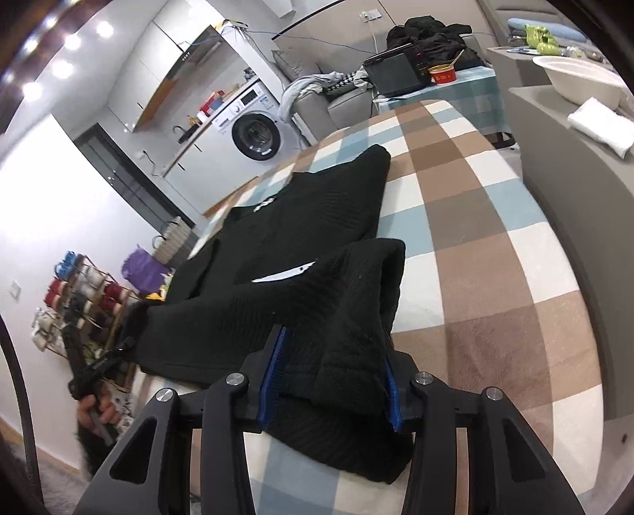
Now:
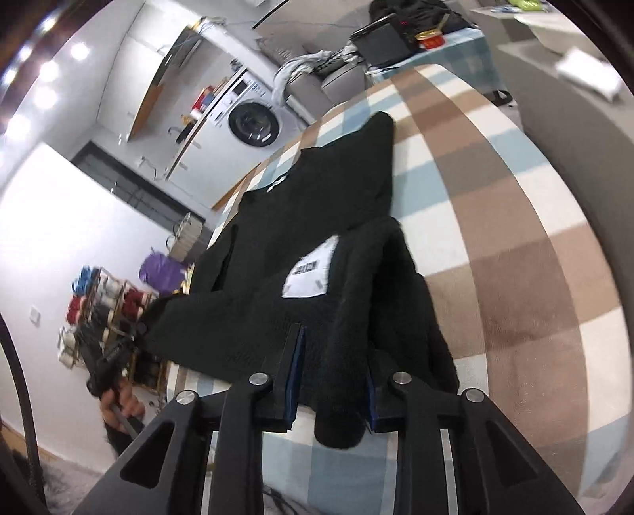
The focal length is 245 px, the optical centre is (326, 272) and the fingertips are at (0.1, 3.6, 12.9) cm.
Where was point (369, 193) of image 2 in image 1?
[351, 233]
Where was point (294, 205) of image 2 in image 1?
[278, 229]
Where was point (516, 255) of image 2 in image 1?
[496, 321]
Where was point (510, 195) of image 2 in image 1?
[499, 252]
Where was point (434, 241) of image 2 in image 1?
[410, 295]
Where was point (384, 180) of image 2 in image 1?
[370, 220]
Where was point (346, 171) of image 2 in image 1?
[332, 204]
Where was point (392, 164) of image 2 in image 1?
[381, 203]
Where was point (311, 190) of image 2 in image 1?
[297, 216]
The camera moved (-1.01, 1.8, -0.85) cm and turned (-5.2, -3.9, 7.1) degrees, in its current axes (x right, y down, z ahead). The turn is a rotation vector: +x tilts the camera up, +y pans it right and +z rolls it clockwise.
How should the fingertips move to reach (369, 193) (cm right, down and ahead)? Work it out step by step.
Match in image 1: (351, 233)
Lens distortion: too large to triangulate
Estimated depth ≈ 25.7 cm
Right of the camera ≈ 4.7 cm
Down from the camera ≈ -8.6 cm
From the fingertips = (right, down, depth) - fingertips = (4.7, -8.6, 25.7) - (0.1, 3.6, 12.9) = (4.6, -12.2, 12.8) cm
If I closed now, would that point be between the fingertips? no
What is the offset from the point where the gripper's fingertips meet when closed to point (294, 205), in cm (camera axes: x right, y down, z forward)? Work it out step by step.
Match in image 1: (278, 229)
Lens distortion: too large to triangulate
Estimated depth ≈ 35.2 cm
Right of the camera ≈ -4.7 cm
Down from the camera ≈ -9.9 cm
From the fingertips = (right, down, depth) - fingertips = (-4.7, -9.9, 35.2) - (0.1, 3.6, 12.9) = (-4.8, -13.5, 22.3) cm
If I closed now, would that point be between the fingertips? no
